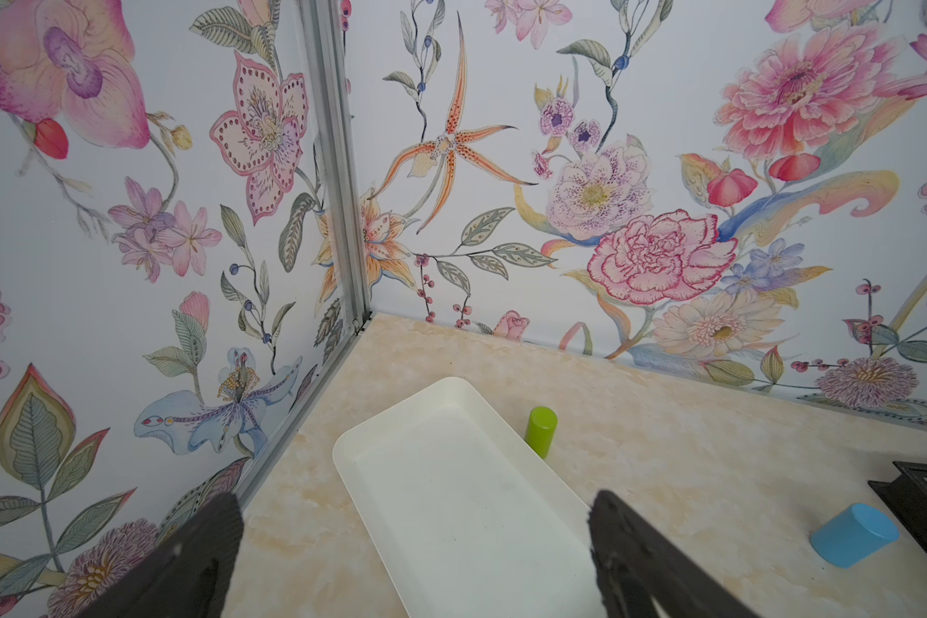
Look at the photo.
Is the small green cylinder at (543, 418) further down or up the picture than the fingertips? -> up
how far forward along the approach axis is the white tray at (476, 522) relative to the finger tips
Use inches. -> 6.8in
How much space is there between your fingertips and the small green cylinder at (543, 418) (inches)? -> 13.4in
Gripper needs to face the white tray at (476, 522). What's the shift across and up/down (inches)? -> 2.4in to the right, then 10.3in down
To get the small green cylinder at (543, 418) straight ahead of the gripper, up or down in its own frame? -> down
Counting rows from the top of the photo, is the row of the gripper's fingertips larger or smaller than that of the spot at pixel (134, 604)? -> smaller
